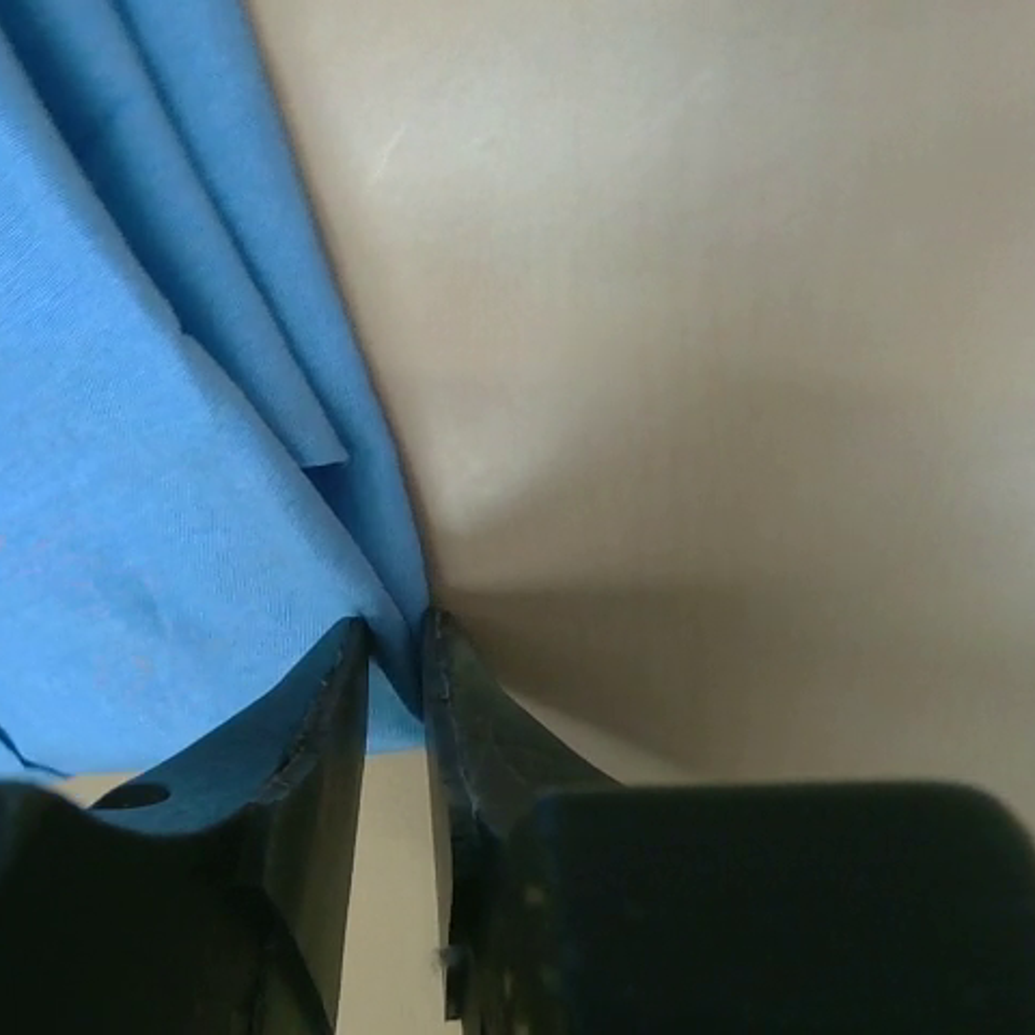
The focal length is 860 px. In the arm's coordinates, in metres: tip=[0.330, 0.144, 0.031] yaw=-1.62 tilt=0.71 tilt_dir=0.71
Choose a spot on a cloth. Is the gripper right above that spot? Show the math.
Cloth: pixel (67, 479)
Spot straight below the gripper: (394, 633)
Offset right in the image ≈ -0.065 m
Offset up in the image ≈ 0.021 m
Image right, in the arm's axes = (cos(yaw), sin(yaw)) = (cos(-1.62), sin(-1.62)) = (-0.049, -0.999)
Image up, in the arm's axes = (-sin(yaw), cos(yaw)) = (0.999, -0.049)
Move = offset right × image right + offset up × image up = -0.065 × (-0.049, -0.999) + 0.021 × (0.999, -0.049) = (0.024, 0.064) m
Target = tip + move = (0.330, 0.144) + (0.024, 0.064) = (0.354, 0.208) m
Distance to move = √(0.024² + 0.064²) = 0.068 m
Lined up (within 0.02 m)? 0.068 ≥ 0.02, so no
